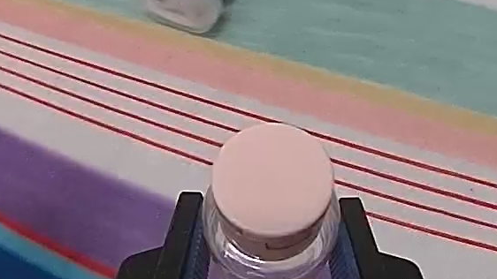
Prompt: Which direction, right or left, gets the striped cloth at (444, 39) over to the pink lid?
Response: Left

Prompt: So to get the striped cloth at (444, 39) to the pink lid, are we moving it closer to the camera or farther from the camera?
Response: Closer

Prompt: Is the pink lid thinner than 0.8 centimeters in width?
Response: No

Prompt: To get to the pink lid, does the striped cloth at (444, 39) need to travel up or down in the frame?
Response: Down

